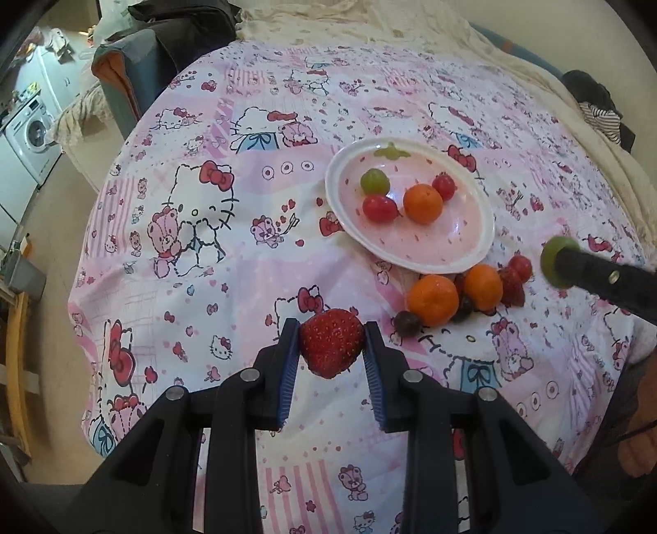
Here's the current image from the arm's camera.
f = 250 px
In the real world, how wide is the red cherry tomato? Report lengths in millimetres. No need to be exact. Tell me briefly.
Best guess: 37 millimetres.

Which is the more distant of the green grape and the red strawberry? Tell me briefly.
The green grape lies farther out.

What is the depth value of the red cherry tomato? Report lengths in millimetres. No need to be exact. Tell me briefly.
Close to 244 millimetres.

